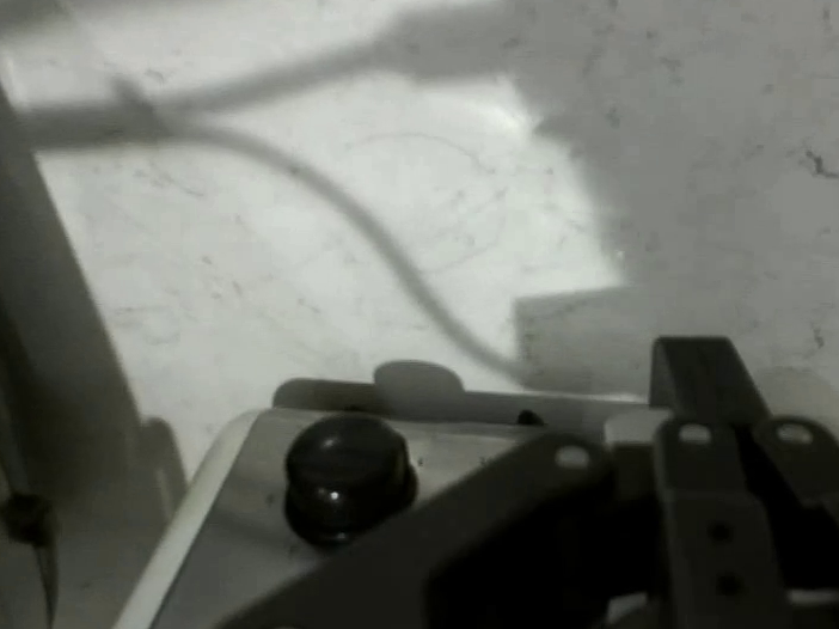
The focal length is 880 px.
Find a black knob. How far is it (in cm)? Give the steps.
Position in the image: (348, 480)
Edges: (284, 497), (409, 455)
Apparent size = sqrt((409 - 284)^2 + (497 - 455)^2) = 132 px
Physical size: about 2.8 cm
Distance from the camera = focal length * physical size / apparent size = 880 * 2.8 / 132 = 18.7 cm
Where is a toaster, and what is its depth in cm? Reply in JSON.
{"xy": [226, 585], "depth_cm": 18.5}
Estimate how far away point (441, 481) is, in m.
0.205
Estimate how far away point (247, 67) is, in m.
0.192
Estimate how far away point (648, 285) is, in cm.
21.6
